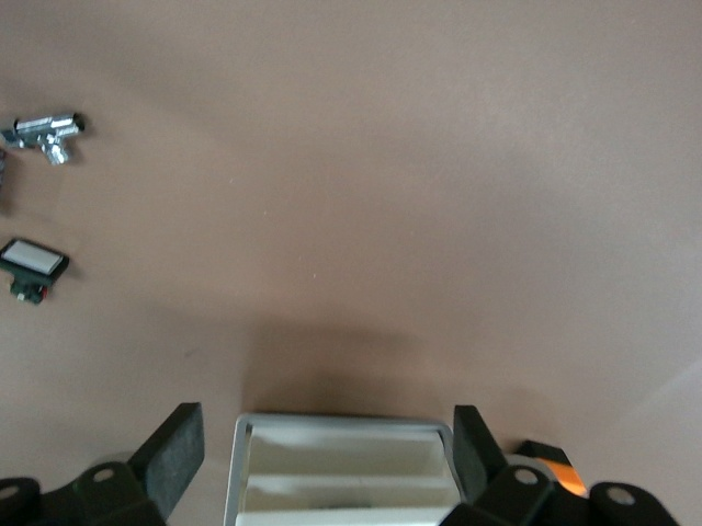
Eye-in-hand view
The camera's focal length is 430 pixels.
How much farther forward along the gripper's axis is the metal fitting at (45, 132) than the fingertips? Answer: Around 18.6 centimeters forward.
how far sideways is the metal fitting at (45, 132) from the tool tip Answer: Best guess: 23.7 centimeters to the left.
